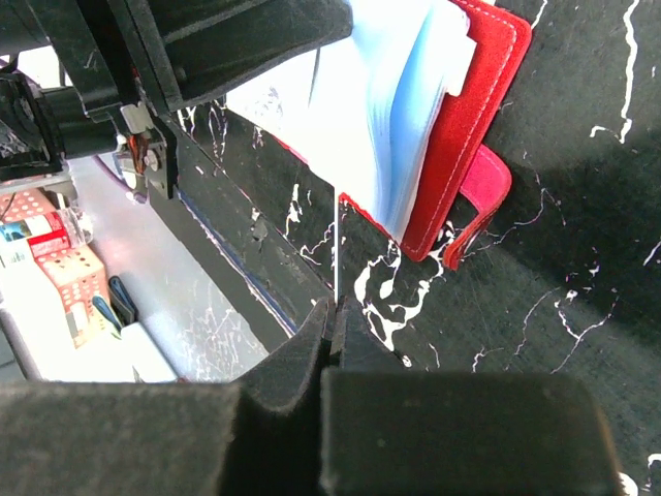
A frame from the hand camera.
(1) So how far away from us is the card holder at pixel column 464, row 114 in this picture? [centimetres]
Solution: 15.9
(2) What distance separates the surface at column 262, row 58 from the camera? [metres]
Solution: 0.170
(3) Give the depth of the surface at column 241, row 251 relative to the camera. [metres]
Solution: 0.353
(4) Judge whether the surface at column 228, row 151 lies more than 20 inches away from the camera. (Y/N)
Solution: N
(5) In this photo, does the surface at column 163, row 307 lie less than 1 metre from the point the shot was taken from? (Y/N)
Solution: Y
